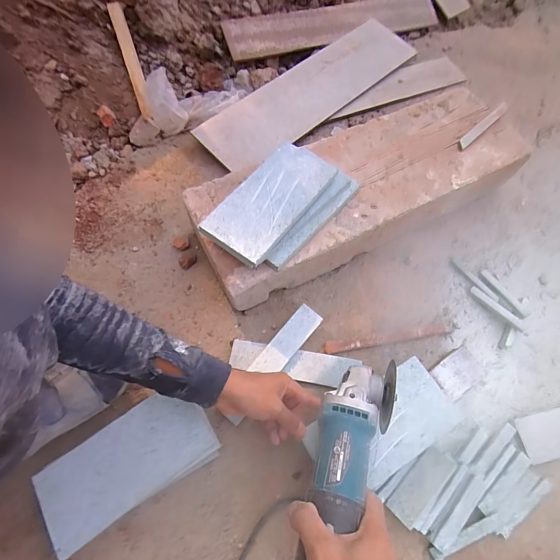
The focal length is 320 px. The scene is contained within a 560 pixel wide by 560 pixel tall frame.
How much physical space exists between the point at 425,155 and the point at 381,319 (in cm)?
29.7

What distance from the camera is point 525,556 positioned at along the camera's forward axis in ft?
1.353

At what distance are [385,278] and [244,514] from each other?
41.7cm

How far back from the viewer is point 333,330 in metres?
0.529

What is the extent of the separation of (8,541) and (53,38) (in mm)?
853

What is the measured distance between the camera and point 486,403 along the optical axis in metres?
0.486

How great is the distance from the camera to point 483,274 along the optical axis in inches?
22.57

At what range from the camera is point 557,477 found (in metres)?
0.452

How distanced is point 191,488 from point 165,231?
0.419m

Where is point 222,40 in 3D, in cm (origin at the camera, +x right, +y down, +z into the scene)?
(-13.8, -57.4, 76.6)

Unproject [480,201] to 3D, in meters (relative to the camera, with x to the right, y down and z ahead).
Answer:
(0.396, -0.155, 0.631)

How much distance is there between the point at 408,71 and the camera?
796mm

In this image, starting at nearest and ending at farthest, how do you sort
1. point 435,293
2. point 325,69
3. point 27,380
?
point 27,380
point 435,293
point 325,69

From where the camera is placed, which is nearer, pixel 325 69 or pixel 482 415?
pixel 482 415

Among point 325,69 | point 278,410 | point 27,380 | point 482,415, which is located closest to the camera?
point 27,380

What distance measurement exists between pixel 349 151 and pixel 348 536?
1.741 ft

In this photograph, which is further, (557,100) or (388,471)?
(557,100)

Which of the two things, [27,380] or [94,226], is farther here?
[94,226]

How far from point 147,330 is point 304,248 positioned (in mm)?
239

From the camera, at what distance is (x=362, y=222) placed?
19.46 inches

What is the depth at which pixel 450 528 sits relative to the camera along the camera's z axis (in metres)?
0.395

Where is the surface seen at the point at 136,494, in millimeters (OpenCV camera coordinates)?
(-173, 258, 384)

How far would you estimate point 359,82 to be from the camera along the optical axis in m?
0.734
